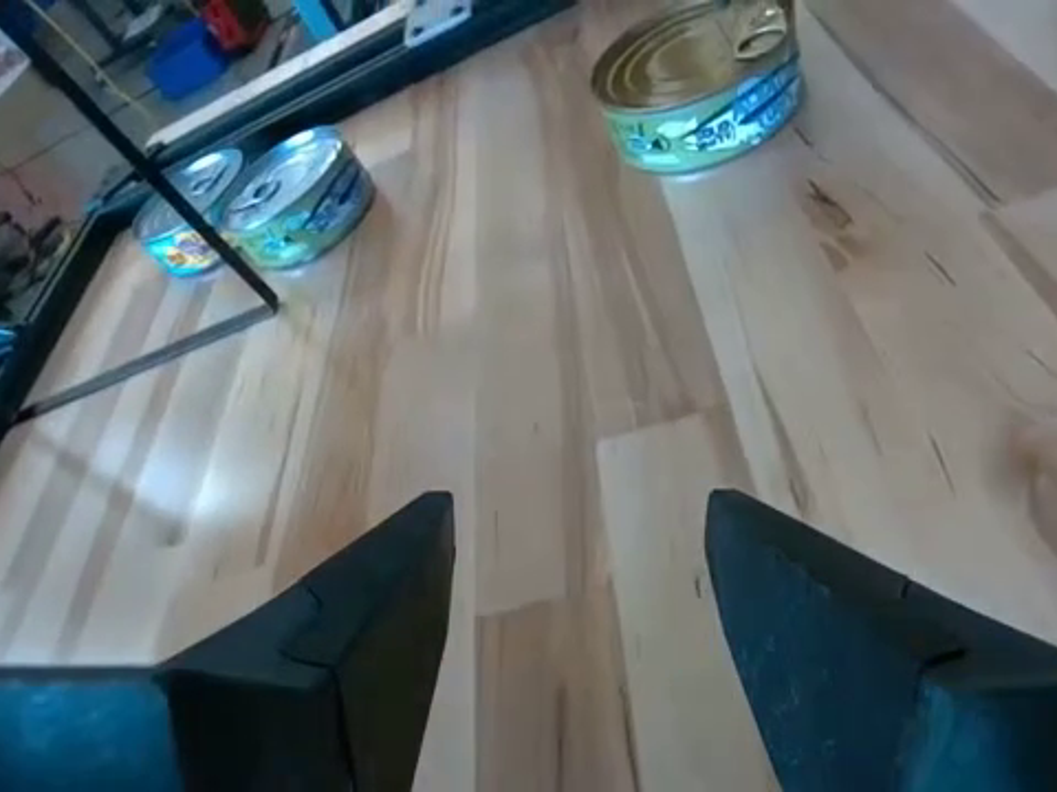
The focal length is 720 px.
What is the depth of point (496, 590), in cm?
21.4
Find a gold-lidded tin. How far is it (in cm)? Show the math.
Pixel: (688, 117)
Edges: (604, 110), (798, 61)
Size in pixels = sqrt((798 - 604)**2 + (110 - 61)**2) = 200 px
Real size ~ 8.0 cm
Depth = focal length * real size / size in pixels = 720 * 8.0 / 200 = 28.8 cm
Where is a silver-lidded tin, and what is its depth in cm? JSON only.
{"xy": [203, 177], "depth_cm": 46.3}
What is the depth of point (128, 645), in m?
0.269
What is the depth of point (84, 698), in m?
0.035
